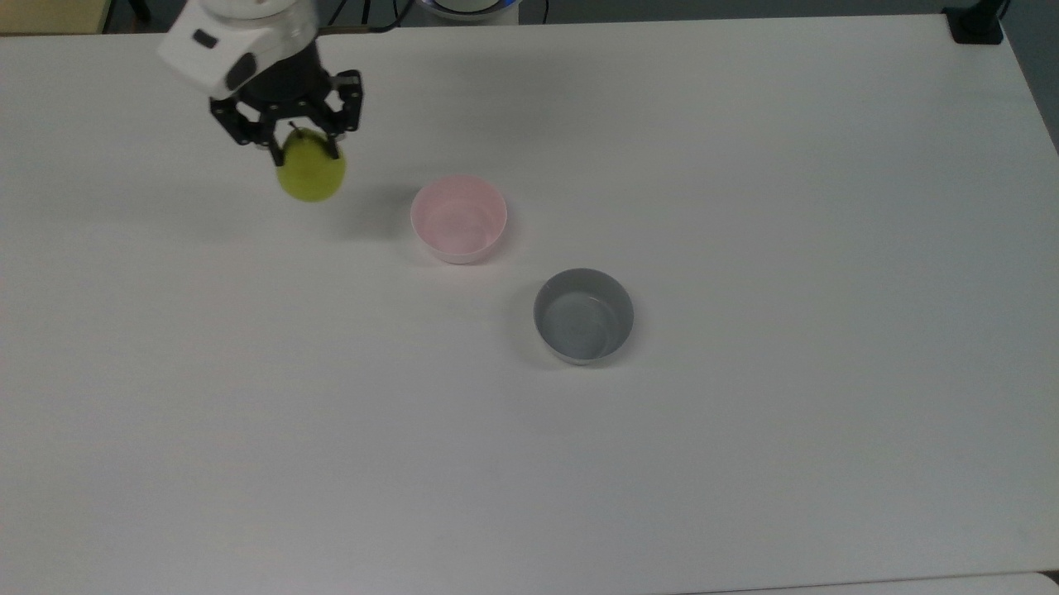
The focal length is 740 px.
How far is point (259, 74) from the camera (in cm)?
61.6
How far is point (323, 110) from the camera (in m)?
0.718
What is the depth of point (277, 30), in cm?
57.3
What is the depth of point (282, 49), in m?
0.589
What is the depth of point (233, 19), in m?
0.554
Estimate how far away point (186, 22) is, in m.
0.566
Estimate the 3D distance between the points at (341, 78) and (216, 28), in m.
0.146
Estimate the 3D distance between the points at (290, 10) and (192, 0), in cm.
7.8
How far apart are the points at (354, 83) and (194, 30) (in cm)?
16.0
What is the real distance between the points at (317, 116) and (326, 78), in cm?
3.8
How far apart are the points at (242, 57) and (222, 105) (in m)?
0.125
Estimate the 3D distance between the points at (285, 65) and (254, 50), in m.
0.047
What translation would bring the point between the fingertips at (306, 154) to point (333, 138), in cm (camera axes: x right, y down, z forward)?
3.6, -1.0, -3.0
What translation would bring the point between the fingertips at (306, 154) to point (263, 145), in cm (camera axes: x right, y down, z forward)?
-2.9, 0.0, -4.5
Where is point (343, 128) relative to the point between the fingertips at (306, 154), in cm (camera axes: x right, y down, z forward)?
4.8, -1.9, -3.4
